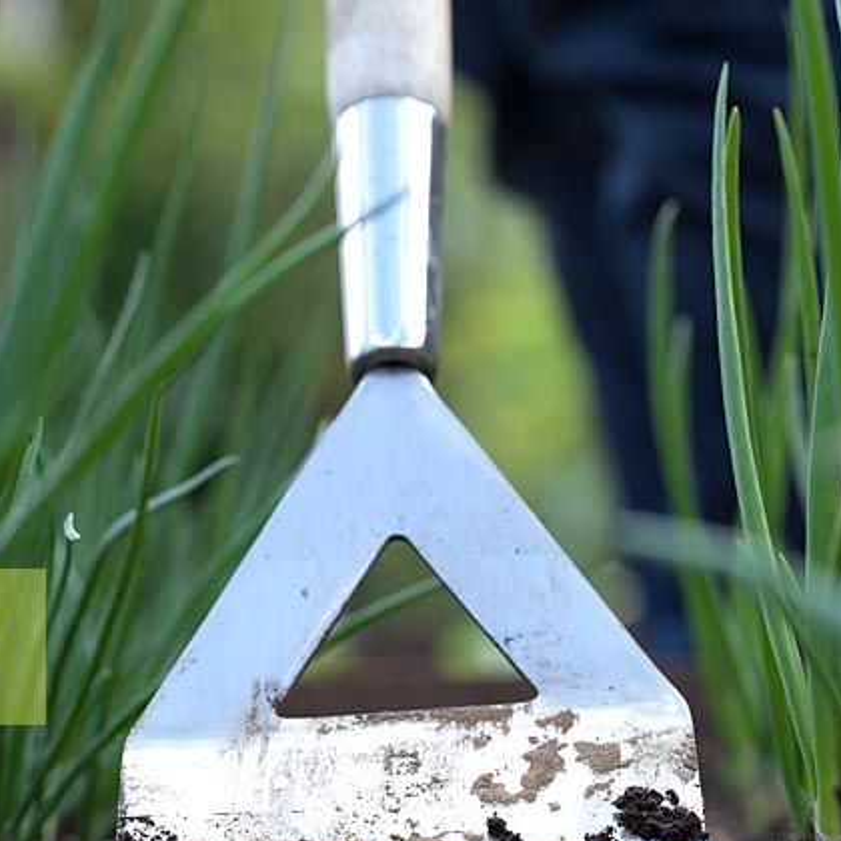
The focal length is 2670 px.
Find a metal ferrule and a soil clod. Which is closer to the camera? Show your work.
Metal ferrule: pixel (389, 231), depth ≈ 75.8 cm
Soil clod: pixel (657, 817), depth ≈ 64.4 cm
Comparison: 64.4 < 75.8
Closer: soil clod
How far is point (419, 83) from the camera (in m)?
0.767
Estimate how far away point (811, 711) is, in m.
0.620
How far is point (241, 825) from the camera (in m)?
0.652
